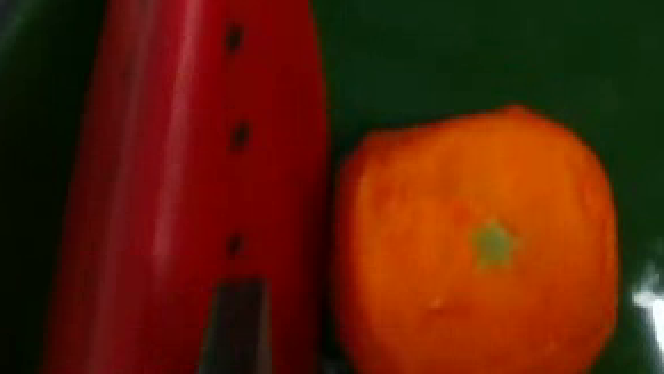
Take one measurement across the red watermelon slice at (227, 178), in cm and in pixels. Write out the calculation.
Real size: about 4.7 cm
Opposite edges: (76, 155), (324, 194)
Size in the image = sqrt((324 - 76)^2 + (194 - 155)^2) = 251 px
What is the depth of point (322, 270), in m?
0.264
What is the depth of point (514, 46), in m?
0.281
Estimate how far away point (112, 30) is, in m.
0.248
